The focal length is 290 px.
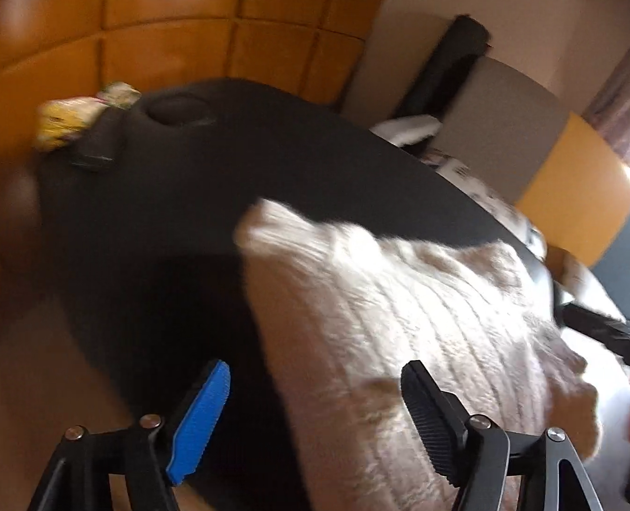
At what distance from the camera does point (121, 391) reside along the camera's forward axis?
0.148m

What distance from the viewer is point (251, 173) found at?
0.324 meters

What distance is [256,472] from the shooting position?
0.138 meters

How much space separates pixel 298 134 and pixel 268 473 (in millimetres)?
425

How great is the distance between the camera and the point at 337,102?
1293 mm

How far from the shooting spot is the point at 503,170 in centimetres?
82.8

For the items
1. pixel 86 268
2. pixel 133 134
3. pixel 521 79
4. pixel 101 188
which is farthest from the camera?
pixel 521 79

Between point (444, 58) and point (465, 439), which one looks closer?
point (465, 439)

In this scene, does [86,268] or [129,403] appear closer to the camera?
[129,403]

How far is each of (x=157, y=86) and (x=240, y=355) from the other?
0.692 m

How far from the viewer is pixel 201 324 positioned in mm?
195

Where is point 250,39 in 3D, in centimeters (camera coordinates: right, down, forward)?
(-18.2, -63.4, 64.8)

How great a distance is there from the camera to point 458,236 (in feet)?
1.167

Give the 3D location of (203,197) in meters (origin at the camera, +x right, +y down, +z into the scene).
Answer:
(-0.115, -0.062, 0.280)

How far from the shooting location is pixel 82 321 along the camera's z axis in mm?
166

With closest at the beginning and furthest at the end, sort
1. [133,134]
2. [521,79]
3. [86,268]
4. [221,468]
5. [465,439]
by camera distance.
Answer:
1. [465,439]
2. [221,468]
3. [86,268]
4. [133,134]
5. [521,79]

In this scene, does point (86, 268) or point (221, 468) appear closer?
point (221, 468)

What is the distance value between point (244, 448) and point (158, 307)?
0.120 m

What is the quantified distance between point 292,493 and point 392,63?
1.504 metres

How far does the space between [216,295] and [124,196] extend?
0.531ft

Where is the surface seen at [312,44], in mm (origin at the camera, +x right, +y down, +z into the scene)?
(-7, -776, 843)

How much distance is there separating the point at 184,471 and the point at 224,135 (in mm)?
394

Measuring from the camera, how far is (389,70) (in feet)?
3.740
